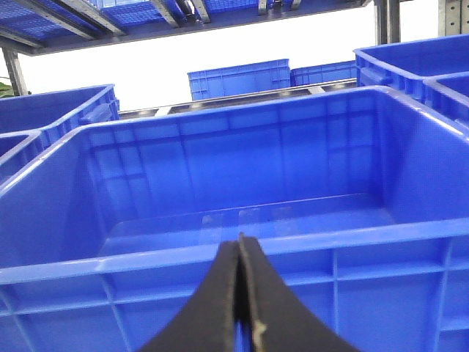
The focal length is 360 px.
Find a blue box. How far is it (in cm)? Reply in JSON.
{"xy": [269, 75], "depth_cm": 154.0}
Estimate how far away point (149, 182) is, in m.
0.539
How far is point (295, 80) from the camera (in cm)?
189.6
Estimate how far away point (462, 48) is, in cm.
77.8
